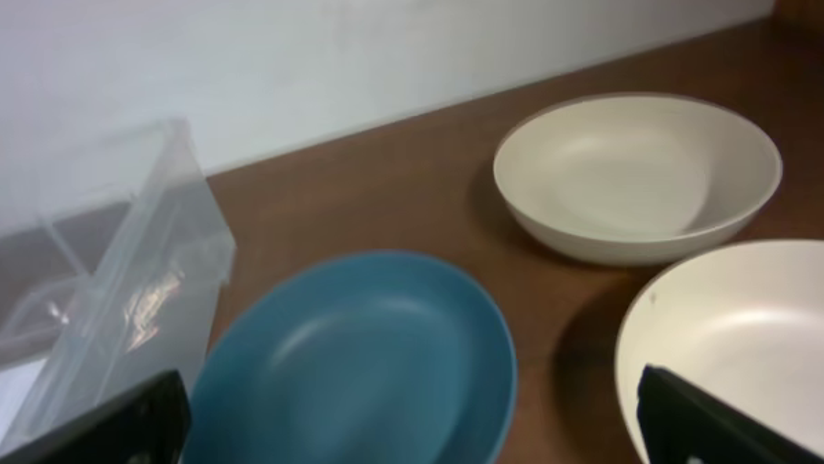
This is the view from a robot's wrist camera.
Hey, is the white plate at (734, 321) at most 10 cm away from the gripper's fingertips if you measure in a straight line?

no

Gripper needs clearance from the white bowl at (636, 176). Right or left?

left

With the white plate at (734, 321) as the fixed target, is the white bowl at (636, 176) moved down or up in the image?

down

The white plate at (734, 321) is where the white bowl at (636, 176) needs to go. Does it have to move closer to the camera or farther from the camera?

closer

